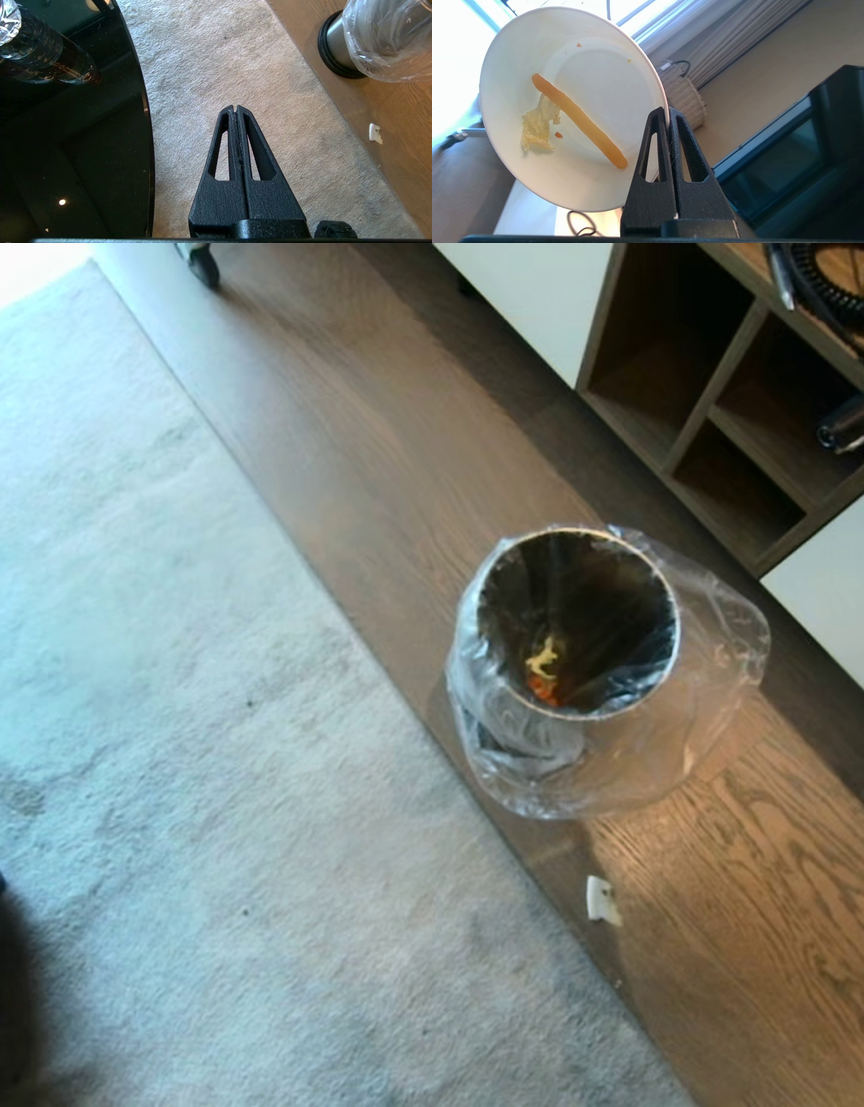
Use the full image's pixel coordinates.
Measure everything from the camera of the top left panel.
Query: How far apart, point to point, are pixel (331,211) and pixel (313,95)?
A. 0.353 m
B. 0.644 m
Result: A. 0.353 m
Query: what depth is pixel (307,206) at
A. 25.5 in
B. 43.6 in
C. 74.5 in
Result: A. 25.5 in
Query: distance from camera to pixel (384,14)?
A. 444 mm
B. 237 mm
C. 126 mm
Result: A. 444 mm
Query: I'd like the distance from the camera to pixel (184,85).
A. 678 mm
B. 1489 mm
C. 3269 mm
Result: A. 678 mm
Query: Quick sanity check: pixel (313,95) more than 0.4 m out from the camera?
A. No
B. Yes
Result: B. Yes
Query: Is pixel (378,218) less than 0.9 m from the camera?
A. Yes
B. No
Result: A. Yes
